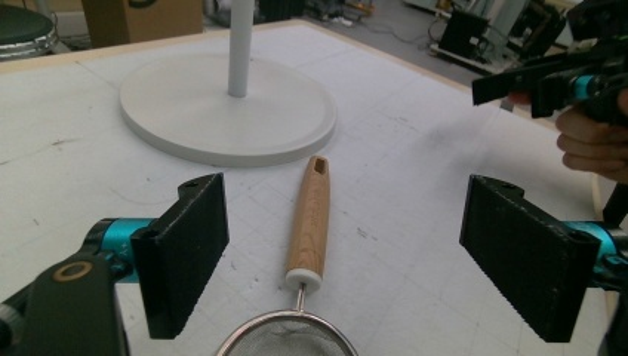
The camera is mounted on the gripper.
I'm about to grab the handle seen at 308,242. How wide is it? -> For the handle seen at 308,242, the width is 2.1 cm.
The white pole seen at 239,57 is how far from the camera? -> From the lens, the white pole seen at 239,57 is about 29.6 cm away.
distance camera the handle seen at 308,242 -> The range from the camera to the handle seen at 308,242 is 18.9 cm.
